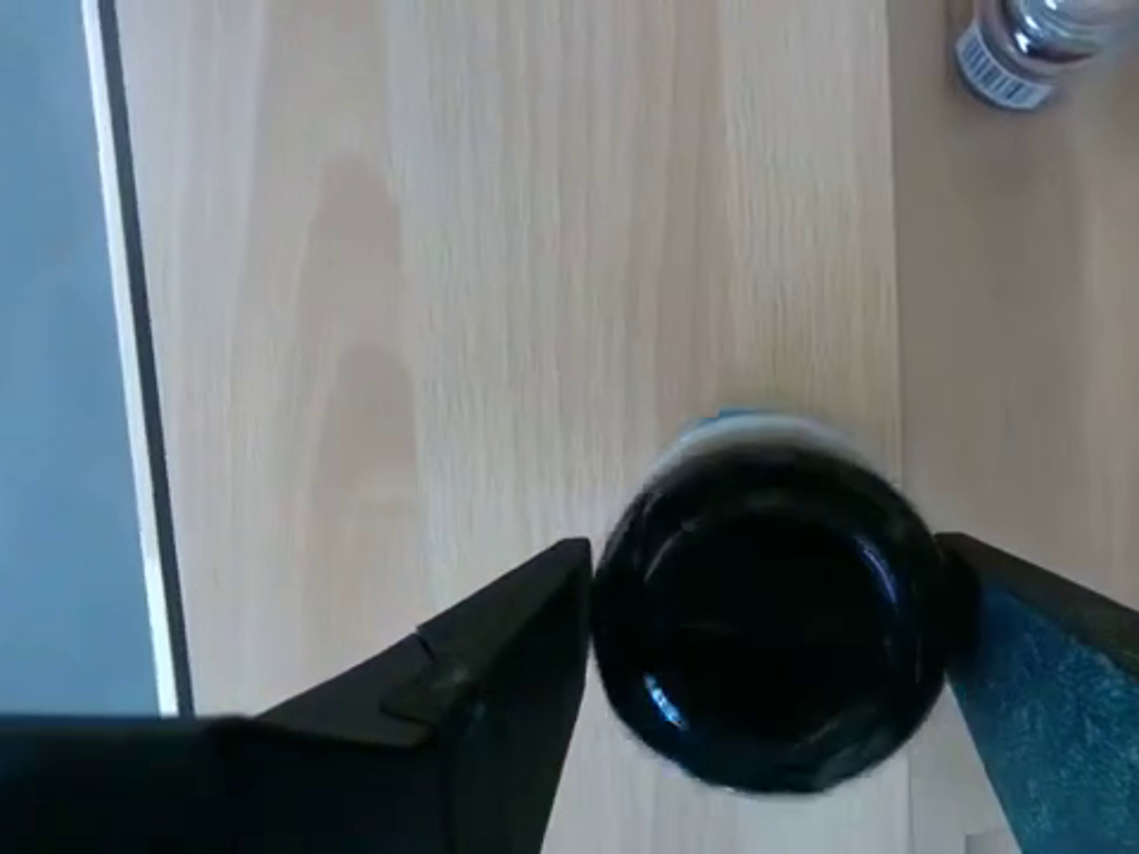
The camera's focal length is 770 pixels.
Question: How far should the jaws open to grab the black-capped spice jar at (779,620), in cm? No need to be exact.
Answer: around 4 centimeters

Question: What distance is the black-capped spice jar at (779,620) from the camera at, in cm? No need to be exact.
Answer: around 9 centimeters

